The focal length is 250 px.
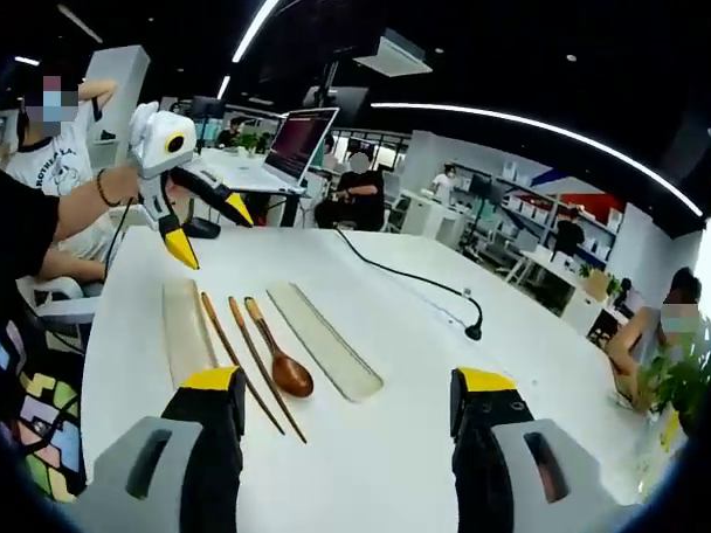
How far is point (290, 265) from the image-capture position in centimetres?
49.0

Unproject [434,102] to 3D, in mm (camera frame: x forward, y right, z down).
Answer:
(3513, 1428, -2907)

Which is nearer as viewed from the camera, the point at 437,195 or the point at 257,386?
the point at 257,386

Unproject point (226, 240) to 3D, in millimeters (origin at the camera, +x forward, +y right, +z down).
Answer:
(506, -294, -59)

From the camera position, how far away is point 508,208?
4.157 m

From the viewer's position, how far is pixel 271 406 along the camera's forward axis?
20.8 cm

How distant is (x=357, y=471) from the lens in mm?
166

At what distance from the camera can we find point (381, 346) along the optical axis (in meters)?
0.349

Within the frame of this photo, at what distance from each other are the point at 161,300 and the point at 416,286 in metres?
0.526

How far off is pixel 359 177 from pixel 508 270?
3.034 meters

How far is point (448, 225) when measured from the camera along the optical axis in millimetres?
3633

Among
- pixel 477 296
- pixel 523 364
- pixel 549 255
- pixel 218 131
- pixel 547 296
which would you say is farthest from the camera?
pixel 218 131

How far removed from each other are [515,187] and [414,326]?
5101 mm

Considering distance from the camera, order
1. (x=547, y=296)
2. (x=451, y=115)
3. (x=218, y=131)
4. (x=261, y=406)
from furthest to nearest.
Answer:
(x=451, y=115) → (x=218, y=131) → (x=547, y=296) → (x=261, y=406)

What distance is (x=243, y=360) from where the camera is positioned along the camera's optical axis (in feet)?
0.811

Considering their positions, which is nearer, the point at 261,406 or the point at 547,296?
the point at 261,406

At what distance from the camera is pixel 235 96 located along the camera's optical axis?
3.765 metres

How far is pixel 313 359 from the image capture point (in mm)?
289

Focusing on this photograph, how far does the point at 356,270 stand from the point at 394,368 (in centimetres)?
29.1

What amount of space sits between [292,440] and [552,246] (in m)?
4.985

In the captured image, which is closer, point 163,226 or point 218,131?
point 163,226

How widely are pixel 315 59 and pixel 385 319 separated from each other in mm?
699

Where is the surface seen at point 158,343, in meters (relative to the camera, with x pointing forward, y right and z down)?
(0.210, -0.230, 0.092)
